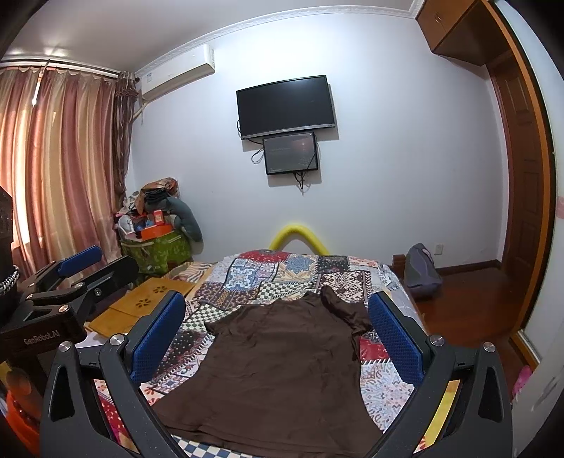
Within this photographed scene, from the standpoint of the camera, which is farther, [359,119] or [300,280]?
[359,119]

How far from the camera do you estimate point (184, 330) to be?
580 mm

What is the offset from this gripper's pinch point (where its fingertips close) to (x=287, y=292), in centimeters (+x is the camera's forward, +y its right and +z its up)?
(61.5, 4.0, -17.1)

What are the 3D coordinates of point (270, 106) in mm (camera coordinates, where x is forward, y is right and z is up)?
(1452, -33, 959)

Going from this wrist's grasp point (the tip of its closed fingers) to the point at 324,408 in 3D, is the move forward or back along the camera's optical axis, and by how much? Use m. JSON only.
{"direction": "forward", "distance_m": 0.143}

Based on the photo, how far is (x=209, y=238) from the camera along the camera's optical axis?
1954 mm

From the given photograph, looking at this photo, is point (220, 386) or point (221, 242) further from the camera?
point (221, 242)

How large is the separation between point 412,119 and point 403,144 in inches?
9.65

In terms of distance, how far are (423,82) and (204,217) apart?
2.300 metres

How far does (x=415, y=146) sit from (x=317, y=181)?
2.849ft

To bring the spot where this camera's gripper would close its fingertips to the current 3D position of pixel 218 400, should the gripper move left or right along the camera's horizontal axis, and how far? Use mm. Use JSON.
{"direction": "left", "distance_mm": 99}

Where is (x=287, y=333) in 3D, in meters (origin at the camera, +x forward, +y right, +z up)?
(0.485, 0.028, -0.239)

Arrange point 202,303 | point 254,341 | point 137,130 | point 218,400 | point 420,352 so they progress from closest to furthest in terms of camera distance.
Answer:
1. point 420,352
2. point 218,400
3. point 254,341
4. point 202,303
5. point 137,130

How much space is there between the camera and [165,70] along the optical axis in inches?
57.93

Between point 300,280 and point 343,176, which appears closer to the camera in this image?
point 300,280

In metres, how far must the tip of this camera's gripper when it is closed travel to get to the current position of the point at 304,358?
0.363

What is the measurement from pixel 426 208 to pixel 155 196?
2.293m

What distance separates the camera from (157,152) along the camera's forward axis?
6.084ft

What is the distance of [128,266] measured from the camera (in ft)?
0.408

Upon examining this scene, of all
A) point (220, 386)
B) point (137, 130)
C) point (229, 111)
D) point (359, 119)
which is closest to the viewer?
point (220, 386)

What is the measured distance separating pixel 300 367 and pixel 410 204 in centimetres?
157.9

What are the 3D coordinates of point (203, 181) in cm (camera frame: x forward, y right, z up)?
(182.3, -63.5, 46.1)

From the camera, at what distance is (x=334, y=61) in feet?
4.241

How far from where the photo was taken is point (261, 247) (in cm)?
186.1

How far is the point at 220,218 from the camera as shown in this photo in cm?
187.6

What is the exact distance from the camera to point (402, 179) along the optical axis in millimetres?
1445

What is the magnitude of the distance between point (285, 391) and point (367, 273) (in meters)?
0.632
